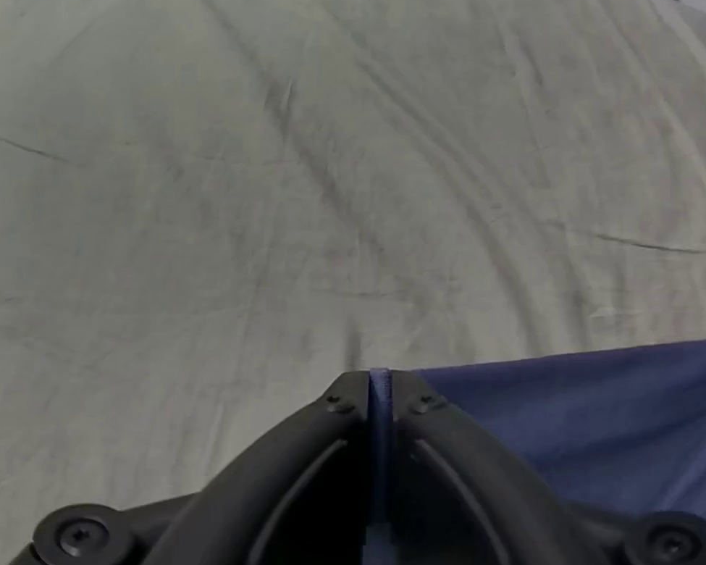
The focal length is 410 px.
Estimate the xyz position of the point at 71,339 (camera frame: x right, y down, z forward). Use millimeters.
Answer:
(-164, 41, 207)

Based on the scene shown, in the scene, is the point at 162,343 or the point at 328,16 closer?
the point at 162,343

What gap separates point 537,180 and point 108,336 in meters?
0.312

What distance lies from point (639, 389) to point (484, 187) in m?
0.174

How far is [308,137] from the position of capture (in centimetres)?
28.8

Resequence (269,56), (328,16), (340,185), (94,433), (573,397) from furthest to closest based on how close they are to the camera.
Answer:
(328,16) > (269,56) > (340,185) > (94,433) > (573,397)

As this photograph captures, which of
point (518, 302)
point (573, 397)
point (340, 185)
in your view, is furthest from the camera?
point (340, 185)

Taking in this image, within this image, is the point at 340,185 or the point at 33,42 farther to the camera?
the point at 33,42

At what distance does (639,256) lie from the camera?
0.264 meters

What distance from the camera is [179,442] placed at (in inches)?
7.57

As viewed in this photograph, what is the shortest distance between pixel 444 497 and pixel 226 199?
23.0cm

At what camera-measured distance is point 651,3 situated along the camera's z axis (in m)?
0.561

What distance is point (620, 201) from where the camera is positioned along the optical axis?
0.286m

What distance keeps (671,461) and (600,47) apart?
504 mm

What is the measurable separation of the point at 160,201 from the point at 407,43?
0.283 meters

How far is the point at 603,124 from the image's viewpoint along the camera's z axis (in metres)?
0.333

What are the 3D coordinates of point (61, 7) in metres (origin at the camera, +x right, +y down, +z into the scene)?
(-0.409, -0.341, 0.378)

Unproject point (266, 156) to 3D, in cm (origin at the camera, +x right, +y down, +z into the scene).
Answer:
(-6.3, -8.7, 27.8)

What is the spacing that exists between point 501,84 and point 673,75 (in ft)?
1.096

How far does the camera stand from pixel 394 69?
338 millimetres

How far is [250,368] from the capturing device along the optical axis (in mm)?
213

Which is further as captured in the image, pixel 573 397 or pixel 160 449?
pixel 160 449

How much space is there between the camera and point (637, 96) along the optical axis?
0.367 metres
